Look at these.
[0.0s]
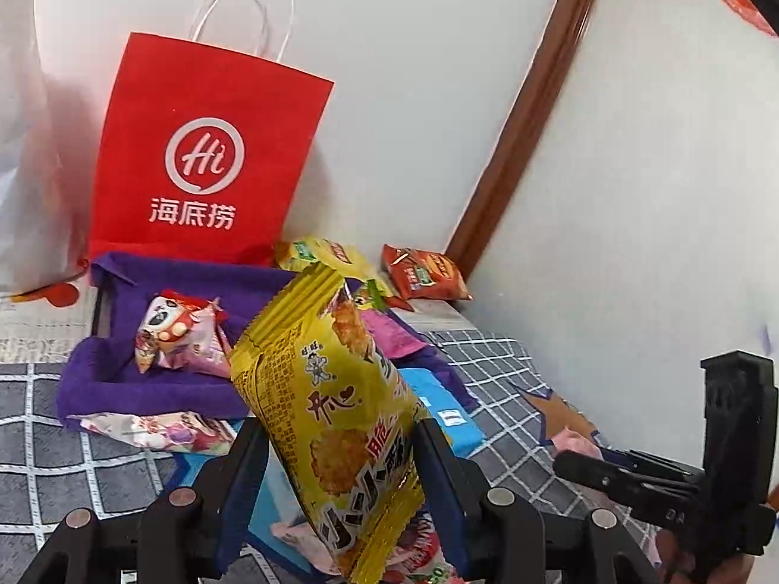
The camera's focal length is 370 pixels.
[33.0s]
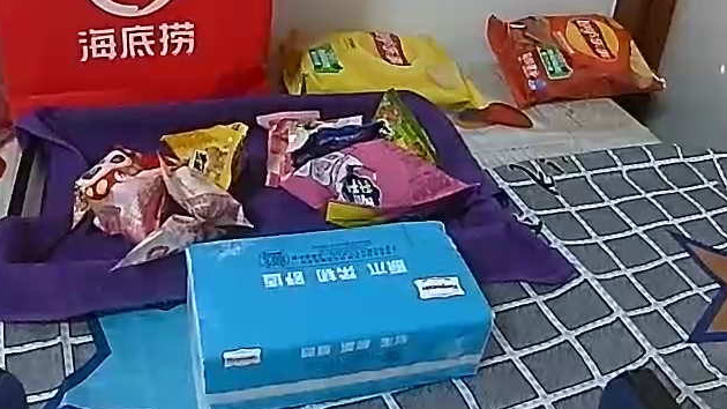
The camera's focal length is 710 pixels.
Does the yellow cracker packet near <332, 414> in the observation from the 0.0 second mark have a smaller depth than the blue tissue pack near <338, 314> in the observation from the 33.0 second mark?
yes
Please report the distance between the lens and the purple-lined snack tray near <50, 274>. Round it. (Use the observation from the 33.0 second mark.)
16 inches
